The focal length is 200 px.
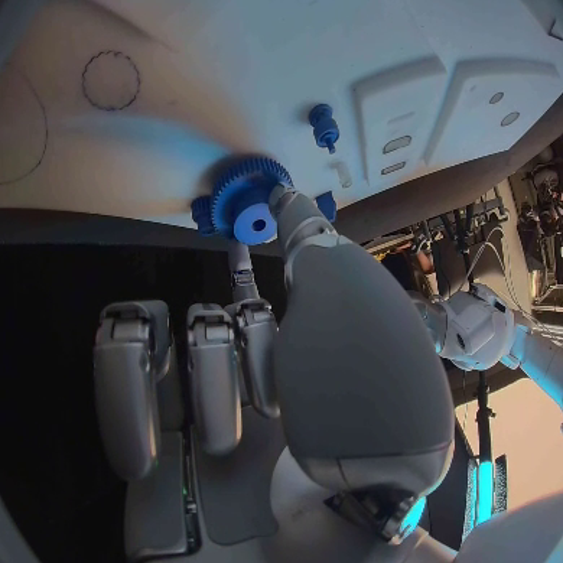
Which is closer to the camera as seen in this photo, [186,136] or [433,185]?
[186,136]

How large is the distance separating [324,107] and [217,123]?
5.8cm

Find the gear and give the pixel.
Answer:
(249, 202)

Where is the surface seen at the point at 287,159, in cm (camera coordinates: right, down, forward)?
(0.4, -7.1, 13.1)

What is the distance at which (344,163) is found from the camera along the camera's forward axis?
0.152 meters

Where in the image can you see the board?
(237,41)

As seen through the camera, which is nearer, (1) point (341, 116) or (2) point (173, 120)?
(2) point (173, 120)

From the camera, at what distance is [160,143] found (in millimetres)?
81

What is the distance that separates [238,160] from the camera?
0.387 feet

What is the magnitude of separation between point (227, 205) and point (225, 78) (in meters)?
0.075

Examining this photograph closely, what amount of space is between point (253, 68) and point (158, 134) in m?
0.052

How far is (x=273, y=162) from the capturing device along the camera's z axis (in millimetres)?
124

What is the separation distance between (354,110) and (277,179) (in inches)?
2.47

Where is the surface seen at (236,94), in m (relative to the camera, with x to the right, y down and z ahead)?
(-0.022, -0.069, 0.073)

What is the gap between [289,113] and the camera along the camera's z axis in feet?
0.302

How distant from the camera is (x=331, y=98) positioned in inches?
3.41

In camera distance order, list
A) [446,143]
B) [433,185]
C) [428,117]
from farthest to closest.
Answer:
1. [433,185]
2. [446,143]
3. [428,117]

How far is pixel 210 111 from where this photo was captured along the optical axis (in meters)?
0.077

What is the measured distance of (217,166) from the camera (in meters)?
0.115
